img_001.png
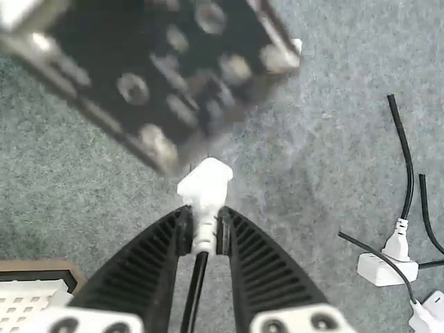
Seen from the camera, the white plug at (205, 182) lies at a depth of 0.133 m.
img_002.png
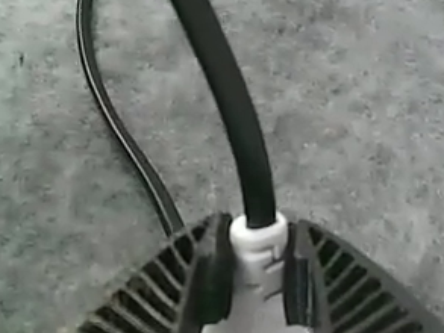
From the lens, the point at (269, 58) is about 0.217 m away.
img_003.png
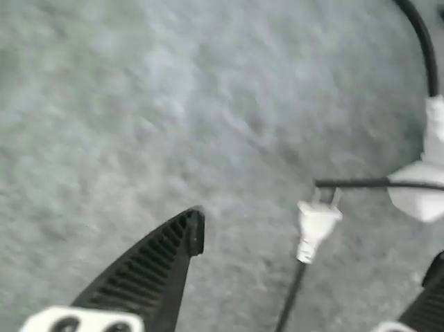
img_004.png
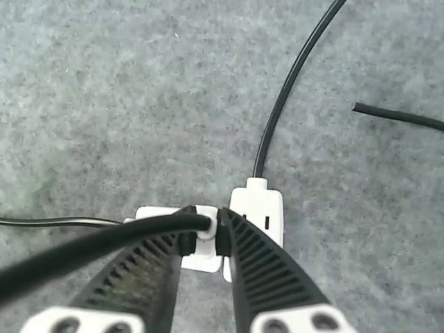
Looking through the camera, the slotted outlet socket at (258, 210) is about 0.166 m away.
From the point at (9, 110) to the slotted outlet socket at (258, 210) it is 0.174 m.
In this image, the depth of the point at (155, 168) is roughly 0.192 m.
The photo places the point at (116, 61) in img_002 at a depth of 0.220 m.
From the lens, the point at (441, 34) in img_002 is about 0.218 m away.
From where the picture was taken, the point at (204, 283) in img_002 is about 0.118 m away.
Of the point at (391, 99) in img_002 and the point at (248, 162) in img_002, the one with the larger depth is the point at (391, 99) in img_002.
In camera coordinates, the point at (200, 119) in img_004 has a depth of 0.195 m.
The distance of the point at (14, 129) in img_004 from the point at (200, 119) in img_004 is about 0.120 m.
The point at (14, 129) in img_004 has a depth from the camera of 0.202 m.
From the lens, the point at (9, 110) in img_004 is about 0.204 m away.
